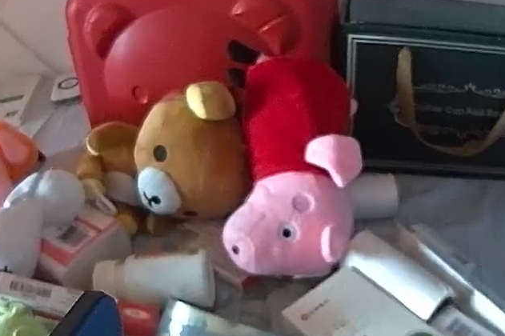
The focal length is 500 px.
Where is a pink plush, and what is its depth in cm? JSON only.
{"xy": [292, 227], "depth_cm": 39.7}
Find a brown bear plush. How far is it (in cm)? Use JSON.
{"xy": [181, 166], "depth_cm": 41.7}
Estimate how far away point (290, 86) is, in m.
0.422
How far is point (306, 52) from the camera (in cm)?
47.5
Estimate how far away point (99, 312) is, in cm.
10.0
